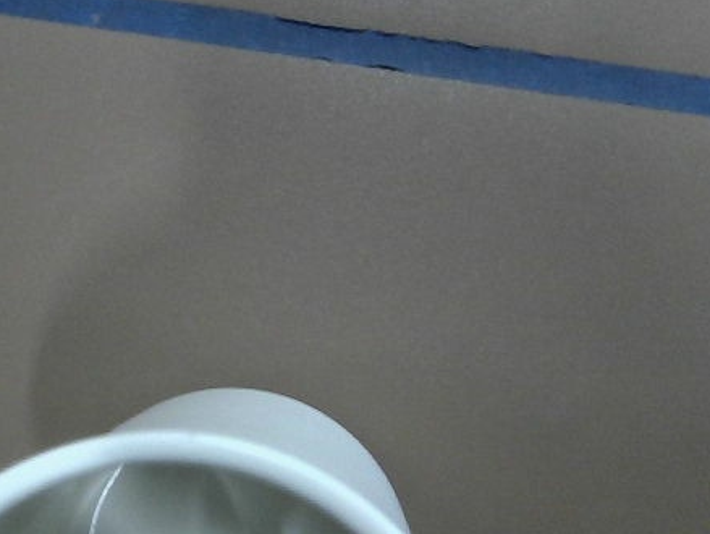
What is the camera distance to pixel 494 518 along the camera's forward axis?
0.19 metres

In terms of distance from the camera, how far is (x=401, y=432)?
191 mm

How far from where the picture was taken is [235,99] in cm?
19.0

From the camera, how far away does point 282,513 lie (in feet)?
0.62

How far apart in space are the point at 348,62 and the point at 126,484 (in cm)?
12.0

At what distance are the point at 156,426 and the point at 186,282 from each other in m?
0.04

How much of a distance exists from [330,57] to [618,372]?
0.356 ft

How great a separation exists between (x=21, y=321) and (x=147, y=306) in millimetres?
32

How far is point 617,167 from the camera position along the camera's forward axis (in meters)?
0.20

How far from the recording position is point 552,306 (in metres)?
0.19

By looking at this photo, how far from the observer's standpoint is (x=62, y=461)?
0.14m

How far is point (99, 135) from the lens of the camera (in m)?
0.19

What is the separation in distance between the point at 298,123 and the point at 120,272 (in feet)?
0.19

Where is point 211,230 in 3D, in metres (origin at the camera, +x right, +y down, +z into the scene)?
(-0.037, -0.009, 0.189)

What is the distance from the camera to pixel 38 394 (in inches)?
7.31

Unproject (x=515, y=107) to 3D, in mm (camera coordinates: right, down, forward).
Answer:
(41, -41, 194)

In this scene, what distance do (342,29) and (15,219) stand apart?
9.7cm

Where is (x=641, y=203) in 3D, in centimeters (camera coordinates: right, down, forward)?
(7.3, -1.6, 19.5)
